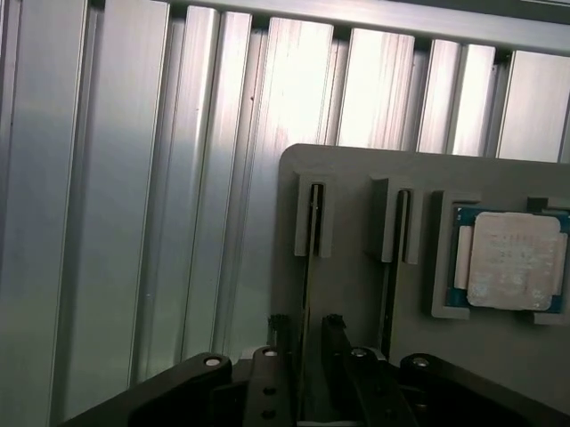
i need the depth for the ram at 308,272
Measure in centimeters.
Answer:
approx. 15.1 cm
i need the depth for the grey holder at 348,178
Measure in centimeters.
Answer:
approx. 16.6 cm
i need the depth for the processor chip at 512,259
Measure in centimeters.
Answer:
approx. 15.3 cm
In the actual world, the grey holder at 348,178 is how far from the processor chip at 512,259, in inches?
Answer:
approx. 3.2 in
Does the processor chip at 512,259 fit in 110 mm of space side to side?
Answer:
yes
